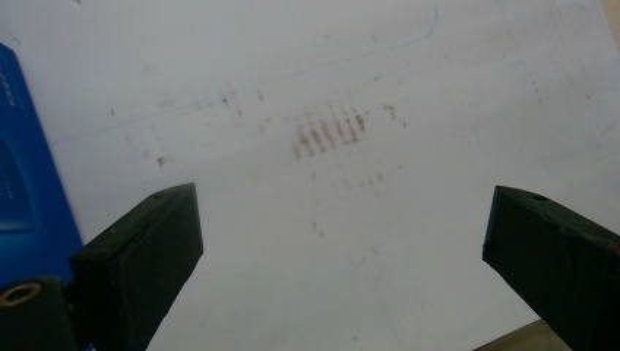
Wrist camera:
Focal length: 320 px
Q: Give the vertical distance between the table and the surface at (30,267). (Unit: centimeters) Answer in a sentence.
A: The surface at (30,267) is 6.3 cm above the table.
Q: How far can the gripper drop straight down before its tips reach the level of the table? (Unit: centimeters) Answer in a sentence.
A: The tool tip's height over the table is 17.3 cm.
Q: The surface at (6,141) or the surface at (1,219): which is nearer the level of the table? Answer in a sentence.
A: The one that's lower is the surface at (6,141).
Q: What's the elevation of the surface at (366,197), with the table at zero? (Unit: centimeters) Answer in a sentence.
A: Relative to the table, the height of the surface at (366,197) is 0.0 cm.
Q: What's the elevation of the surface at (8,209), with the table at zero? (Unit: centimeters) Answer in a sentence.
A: Measured up from the table, the surface at (8,209) is at 6.5 cm.
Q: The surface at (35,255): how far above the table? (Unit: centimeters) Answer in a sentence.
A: Relative to the table, the height of the surface at (35,255) is 5.6 cm.
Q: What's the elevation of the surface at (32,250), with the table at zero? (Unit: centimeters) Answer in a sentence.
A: The surface at (32,250) is 5.6 cm above the table.
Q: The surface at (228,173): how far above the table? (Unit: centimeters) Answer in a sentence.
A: The surface at (228,173) is 0.0 cm above the table.
